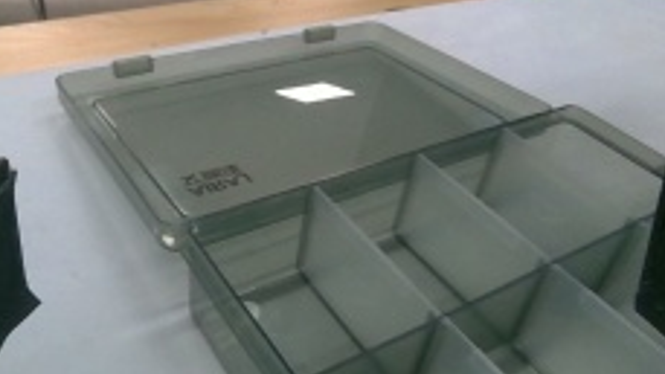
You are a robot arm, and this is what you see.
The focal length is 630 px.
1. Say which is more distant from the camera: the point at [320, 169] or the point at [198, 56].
the point at [198, 56]
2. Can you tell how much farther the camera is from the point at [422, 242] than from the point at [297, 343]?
~3.4 cm
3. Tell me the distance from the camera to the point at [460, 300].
~24.5 cm
